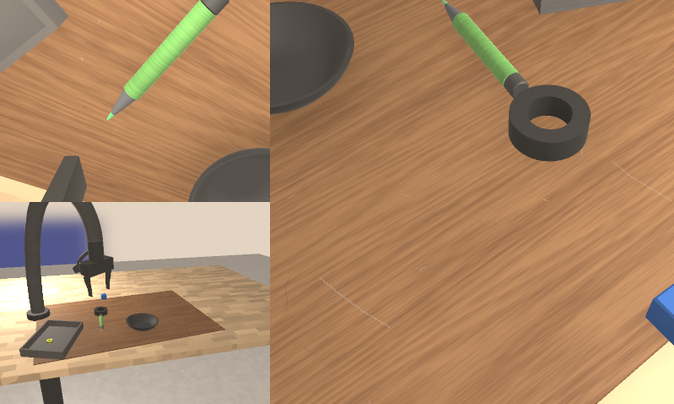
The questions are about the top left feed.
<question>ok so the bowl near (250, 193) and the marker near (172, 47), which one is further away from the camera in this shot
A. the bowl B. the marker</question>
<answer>A</answer>
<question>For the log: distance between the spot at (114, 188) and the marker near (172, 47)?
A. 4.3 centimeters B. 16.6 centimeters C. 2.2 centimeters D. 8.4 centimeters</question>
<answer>B</answer>
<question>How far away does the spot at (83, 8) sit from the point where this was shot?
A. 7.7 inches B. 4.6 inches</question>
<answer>A</answer>
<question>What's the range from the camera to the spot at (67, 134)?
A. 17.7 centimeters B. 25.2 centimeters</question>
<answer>B</answer>
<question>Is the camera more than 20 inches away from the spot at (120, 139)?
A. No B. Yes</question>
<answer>A</answer>
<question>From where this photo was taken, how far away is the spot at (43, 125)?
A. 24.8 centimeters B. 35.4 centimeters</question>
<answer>A</answer>
